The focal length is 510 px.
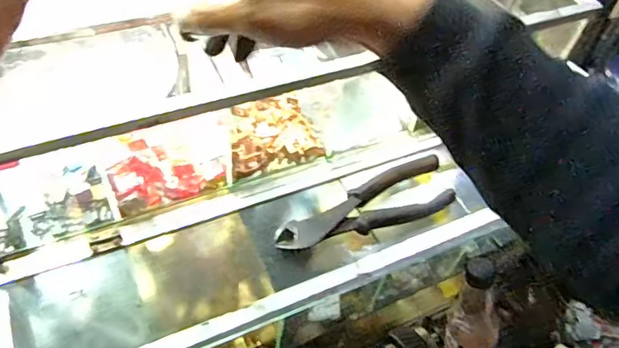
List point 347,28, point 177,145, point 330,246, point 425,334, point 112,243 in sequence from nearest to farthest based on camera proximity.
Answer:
point 347,28, point 112,243, point 177,145, point 330,246, point 425,334

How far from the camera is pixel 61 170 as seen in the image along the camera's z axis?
0.452m

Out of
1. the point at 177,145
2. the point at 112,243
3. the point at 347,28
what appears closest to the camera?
the point at 347,28

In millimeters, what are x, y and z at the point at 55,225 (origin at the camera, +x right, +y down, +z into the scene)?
(-210, 42, 424)

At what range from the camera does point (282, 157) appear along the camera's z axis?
484 millimetres

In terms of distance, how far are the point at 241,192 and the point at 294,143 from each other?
0.068 m

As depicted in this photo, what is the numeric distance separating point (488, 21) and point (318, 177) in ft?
0.893

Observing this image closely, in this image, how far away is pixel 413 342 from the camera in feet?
2.046

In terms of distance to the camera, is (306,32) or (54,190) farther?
(54,190)

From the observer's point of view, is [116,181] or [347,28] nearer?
[347,28]

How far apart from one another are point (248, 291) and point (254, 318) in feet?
0.207

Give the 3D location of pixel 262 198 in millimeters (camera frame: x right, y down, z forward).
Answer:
(-44, 23, 486)

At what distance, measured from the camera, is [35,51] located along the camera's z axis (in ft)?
1.315

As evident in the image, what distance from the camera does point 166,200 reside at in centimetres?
44.9

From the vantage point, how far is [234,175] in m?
0.463

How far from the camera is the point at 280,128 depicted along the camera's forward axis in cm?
50.0

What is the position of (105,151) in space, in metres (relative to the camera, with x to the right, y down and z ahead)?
(-0.188, -0.022, 0.468)

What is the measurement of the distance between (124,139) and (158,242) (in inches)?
4.08

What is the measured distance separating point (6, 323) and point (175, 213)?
0.145 m

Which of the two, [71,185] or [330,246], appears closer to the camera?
[71,185]

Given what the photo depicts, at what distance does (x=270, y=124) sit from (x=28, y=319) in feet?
0.873

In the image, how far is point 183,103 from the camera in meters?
0.523

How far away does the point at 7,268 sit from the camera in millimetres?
405
